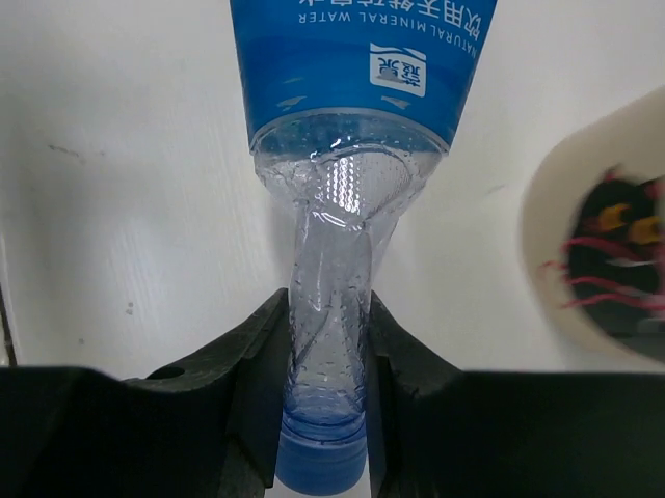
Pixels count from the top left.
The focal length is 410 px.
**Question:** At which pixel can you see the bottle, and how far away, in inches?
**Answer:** [344, 208], 4.5 in

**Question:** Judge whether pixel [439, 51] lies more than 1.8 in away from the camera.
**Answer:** yes

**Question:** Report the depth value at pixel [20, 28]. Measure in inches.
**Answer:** ~11.7 in

